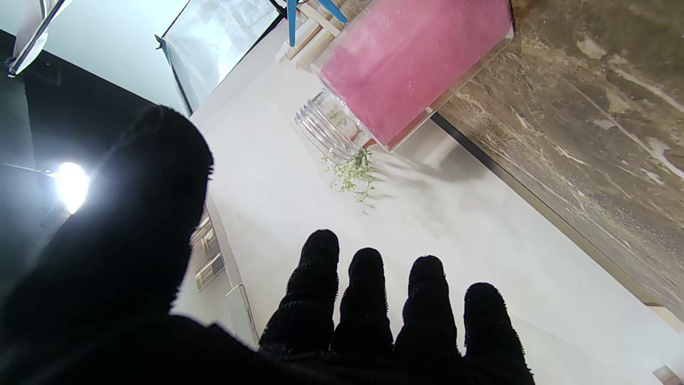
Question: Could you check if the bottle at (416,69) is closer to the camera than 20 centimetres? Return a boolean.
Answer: true

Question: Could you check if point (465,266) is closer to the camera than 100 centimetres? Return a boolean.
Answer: true

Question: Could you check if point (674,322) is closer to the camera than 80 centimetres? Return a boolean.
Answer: true

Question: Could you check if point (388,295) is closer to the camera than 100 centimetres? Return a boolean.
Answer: true

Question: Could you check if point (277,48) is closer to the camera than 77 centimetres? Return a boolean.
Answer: false

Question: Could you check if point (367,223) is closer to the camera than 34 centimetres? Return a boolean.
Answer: false

